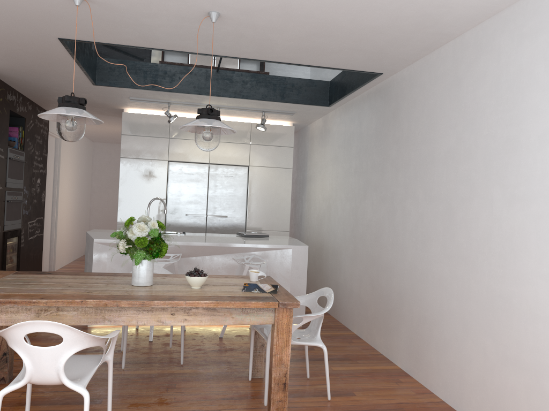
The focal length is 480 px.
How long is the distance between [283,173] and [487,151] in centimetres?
413

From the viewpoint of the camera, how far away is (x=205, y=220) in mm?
6669

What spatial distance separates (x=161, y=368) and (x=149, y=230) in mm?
1277

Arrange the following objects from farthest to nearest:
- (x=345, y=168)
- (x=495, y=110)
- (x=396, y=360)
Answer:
1. (x=345, y=168)
2. (x=396, y=360)
3. (x=495, y=110)

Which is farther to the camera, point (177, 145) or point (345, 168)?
point (177, 145)

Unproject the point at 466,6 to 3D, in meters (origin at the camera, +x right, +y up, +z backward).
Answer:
(1.13, 1.17, -2.80)

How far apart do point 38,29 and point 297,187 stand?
4681mm

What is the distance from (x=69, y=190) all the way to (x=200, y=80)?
14.9 feet

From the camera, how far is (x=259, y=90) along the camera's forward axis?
18.2 ft

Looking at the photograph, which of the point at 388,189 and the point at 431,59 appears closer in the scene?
the point at 431,59

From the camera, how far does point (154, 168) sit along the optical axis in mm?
6517

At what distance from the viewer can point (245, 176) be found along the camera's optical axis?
22.2 feet

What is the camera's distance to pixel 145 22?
330 centimetres

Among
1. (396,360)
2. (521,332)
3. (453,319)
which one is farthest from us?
(396,360)

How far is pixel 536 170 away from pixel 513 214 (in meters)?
0.28

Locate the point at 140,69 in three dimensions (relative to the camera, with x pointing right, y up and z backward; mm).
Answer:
(-1495, 1513, -5292)

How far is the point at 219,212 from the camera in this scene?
670cm

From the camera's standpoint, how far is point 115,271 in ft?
15.2

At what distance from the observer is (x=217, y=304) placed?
8.57 feet

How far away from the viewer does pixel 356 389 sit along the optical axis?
337 centimetres

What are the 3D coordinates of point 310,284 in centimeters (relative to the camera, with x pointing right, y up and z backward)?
(50, -110, -662)

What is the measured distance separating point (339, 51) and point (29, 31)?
237cm
